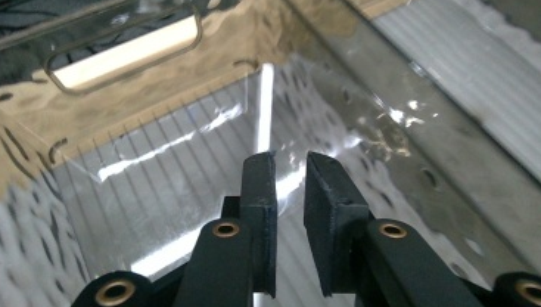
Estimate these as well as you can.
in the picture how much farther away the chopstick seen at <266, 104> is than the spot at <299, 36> By about 0.046 m.
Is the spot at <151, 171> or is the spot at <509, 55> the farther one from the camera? That would be the spot at <509, 55>.
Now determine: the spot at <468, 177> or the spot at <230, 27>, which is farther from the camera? My answer is the spot at <230, 27>.
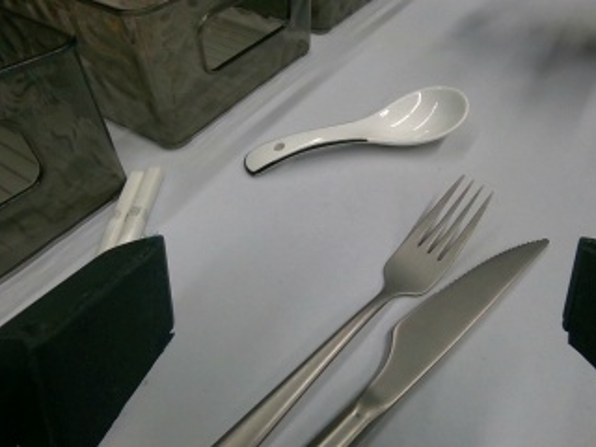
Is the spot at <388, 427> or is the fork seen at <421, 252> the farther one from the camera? That would be the fork seen at <421, 252>.
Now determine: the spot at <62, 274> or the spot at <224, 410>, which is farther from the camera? My answer is the spot at <62, 274>.
